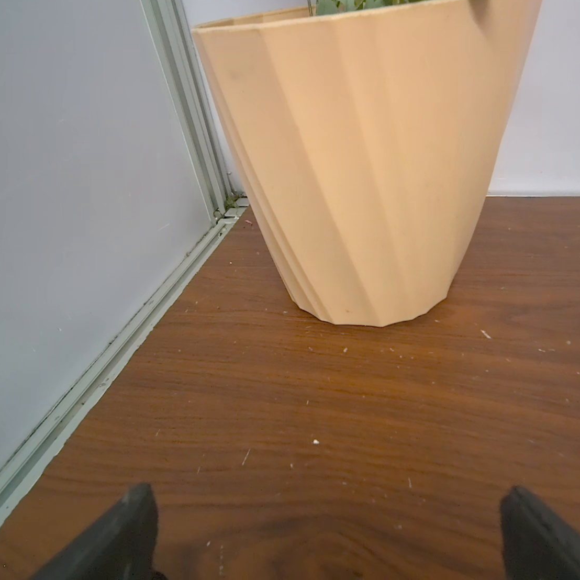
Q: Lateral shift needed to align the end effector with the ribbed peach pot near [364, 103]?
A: right: 1.7 cm
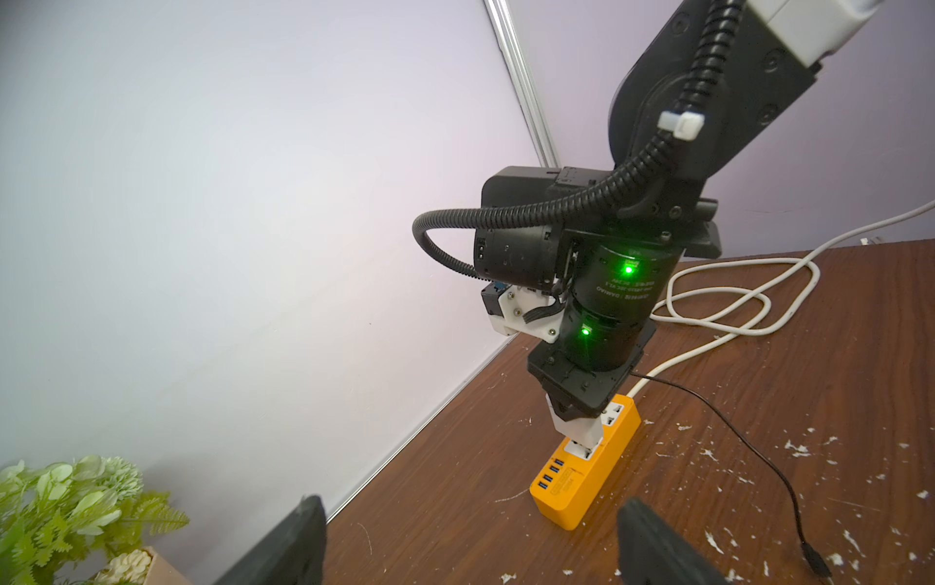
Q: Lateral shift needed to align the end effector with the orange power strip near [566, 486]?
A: right: 10.1 cm
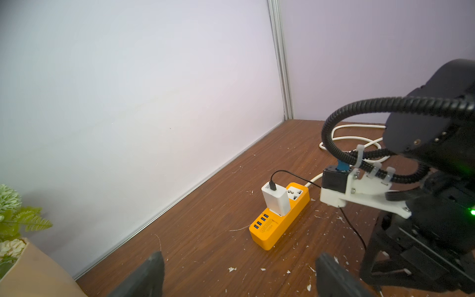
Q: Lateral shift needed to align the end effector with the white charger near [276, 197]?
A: right: 7.4 cm
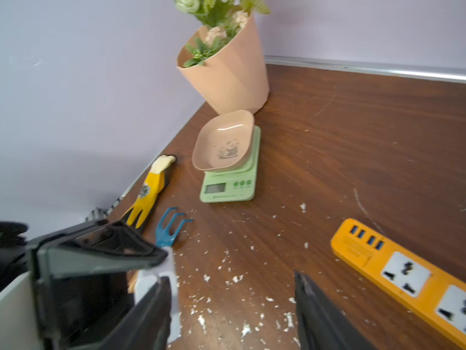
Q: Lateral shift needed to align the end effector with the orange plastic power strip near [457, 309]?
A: right: 22.2 cm
